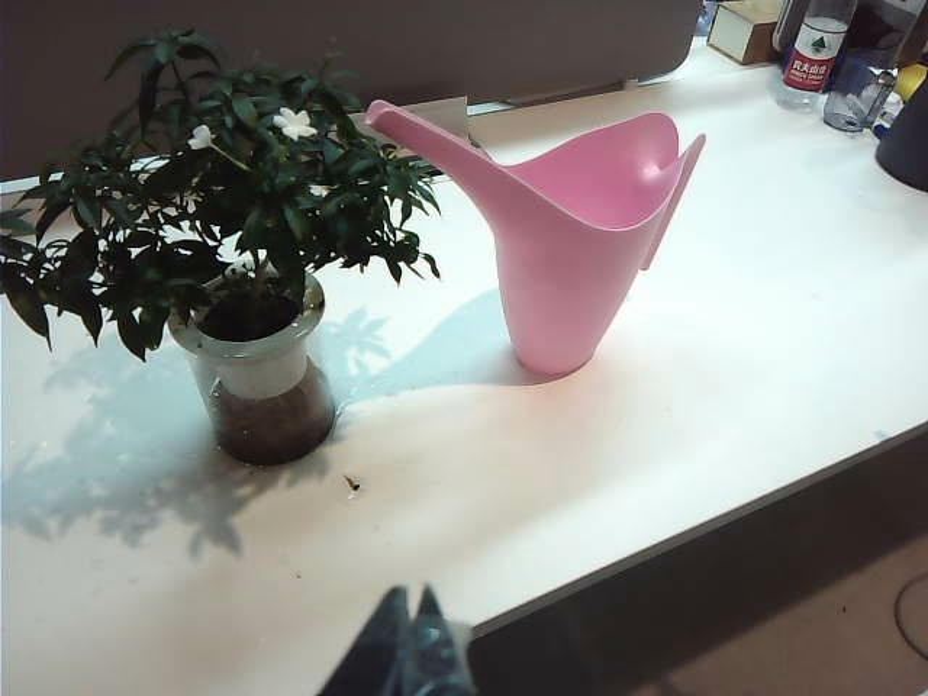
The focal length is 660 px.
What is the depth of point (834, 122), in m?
1.051
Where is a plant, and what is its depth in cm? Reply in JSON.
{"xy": [226, 167], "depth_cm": 36.2}
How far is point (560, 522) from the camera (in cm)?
53.0
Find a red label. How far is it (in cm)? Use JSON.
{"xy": [806, 73], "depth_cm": 104.1}
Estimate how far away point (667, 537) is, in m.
0.527
